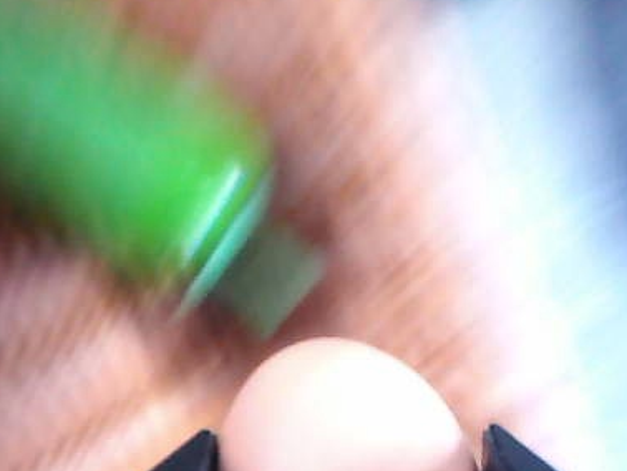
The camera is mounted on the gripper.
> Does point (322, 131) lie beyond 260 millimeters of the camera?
No.
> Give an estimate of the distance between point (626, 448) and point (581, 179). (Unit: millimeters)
91 millimeters.
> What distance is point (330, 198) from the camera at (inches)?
6.3 inches.
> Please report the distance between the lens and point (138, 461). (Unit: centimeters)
17.7 centimeters.
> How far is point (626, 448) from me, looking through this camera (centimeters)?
24.3 centimeters.
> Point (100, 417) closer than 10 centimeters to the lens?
No.
